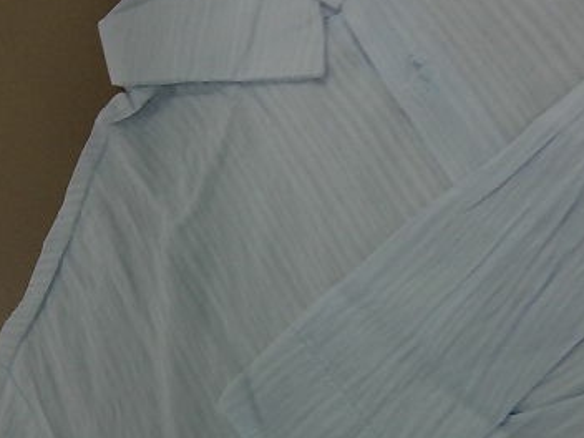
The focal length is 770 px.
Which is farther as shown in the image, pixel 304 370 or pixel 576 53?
pixel 304 370

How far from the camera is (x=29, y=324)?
0.399 m

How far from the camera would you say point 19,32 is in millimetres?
449

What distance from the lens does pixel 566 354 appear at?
0.877 feet

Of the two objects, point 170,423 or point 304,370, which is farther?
point 170,423

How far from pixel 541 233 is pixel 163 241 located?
17.5cm

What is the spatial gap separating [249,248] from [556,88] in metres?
0.144

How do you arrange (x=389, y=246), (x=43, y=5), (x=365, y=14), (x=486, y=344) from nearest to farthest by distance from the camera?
(x=486, y=344), (x=389, y=246), (x=365, y=14), (x=43, y=5)

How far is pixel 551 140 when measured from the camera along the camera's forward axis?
287mm

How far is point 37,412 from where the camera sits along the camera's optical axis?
0.383 meters

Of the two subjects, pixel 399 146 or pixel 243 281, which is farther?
pixel 243 281

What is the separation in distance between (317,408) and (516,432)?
0.081 meters

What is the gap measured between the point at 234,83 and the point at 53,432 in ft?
0.629

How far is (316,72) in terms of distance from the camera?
0.345 metres

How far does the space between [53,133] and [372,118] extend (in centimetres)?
18.5

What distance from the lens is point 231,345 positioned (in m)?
0.336

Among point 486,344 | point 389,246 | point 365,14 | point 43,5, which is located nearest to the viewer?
point 486,344

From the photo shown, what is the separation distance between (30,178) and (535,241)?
27.1 cm

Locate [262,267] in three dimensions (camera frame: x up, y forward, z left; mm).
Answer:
(-22, 338, 13)

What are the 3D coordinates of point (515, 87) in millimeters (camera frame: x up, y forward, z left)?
(51, 301, -87)

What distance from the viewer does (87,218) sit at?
39.5 cm

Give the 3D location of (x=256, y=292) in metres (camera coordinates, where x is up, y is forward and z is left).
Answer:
(-0.033, 0.336, 0.016)

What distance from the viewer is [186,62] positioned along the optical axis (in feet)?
1.247
